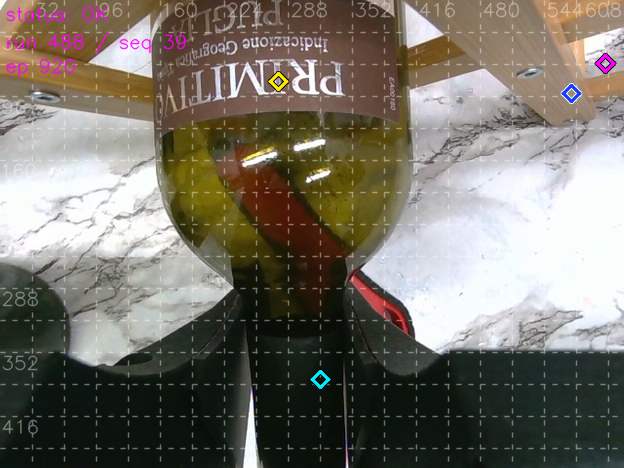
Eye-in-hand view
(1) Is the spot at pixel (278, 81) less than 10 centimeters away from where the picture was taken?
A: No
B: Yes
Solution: B
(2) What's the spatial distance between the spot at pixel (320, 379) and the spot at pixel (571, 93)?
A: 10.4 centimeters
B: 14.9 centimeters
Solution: B
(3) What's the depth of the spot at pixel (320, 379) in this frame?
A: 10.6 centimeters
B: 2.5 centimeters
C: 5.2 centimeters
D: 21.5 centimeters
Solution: A
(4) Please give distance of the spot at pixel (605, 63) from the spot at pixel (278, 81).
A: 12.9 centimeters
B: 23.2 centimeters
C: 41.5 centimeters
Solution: B
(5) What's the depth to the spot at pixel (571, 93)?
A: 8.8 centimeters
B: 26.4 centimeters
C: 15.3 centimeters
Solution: C
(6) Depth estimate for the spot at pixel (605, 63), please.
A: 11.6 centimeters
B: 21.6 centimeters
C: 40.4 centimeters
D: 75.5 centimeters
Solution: B
